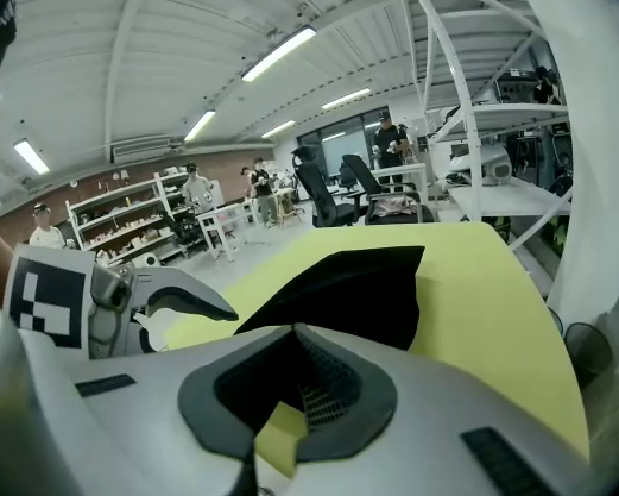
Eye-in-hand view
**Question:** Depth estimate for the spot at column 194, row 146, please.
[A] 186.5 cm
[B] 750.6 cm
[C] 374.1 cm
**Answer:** C

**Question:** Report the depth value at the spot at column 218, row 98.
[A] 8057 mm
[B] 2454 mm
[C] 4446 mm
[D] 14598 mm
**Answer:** B

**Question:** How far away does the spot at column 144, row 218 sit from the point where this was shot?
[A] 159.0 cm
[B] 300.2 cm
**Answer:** B

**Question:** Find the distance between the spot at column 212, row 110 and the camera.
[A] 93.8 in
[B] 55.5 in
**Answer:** A

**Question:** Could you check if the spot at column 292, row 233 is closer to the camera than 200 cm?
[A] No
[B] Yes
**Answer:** A

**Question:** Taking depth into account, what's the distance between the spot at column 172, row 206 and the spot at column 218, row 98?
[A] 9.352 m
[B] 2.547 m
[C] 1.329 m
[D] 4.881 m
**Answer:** B

